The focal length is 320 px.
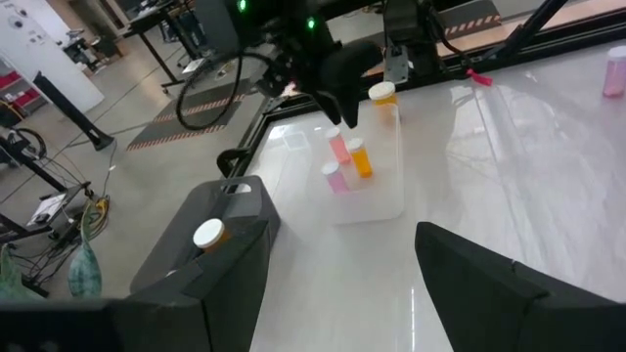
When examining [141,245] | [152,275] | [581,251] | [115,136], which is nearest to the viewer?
[581,251]

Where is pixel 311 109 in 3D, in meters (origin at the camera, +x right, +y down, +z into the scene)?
(-0.010, -0.157, 0.712)

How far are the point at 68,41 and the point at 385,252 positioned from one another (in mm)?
6032

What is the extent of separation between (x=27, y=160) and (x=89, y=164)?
0.776 m

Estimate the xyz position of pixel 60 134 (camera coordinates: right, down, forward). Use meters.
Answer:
(-3.473, -0.605, 4.251)

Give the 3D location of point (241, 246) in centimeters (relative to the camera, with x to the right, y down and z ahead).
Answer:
(-2.0, 1.8, 8.3)

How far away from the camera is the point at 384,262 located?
380 millimetres

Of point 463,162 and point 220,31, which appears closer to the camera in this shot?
point 220,31

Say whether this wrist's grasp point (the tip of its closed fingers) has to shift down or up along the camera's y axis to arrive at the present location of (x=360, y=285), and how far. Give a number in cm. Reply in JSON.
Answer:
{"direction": "down", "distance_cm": 10.5}

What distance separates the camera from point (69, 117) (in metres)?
3.508

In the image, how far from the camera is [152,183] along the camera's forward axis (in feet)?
8.742

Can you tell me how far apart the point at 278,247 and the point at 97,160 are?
154.21 inches

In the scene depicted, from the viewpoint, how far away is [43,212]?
2708 mm

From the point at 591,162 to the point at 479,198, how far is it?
0.129 m

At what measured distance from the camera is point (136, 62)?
17.541ft

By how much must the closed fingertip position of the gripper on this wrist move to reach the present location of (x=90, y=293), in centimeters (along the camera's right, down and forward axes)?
(-21.9, 8.7, 18.0)

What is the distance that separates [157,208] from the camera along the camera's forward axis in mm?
2337

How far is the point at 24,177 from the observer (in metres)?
3.764

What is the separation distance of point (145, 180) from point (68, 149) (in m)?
2.198

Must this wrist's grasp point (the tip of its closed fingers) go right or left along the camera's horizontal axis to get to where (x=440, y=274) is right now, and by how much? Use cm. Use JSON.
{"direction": "right", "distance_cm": 2.5}

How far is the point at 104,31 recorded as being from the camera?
4.967m

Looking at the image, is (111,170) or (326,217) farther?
(111,170)

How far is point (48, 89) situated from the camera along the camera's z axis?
3.317 meters

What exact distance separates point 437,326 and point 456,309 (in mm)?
266

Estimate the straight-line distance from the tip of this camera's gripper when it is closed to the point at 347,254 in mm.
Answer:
311

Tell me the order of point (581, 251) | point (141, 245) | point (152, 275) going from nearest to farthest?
point (581, 251)
point (152, 275)
point (141, 245)

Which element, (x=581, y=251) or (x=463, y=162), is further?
(x=463, y=162)
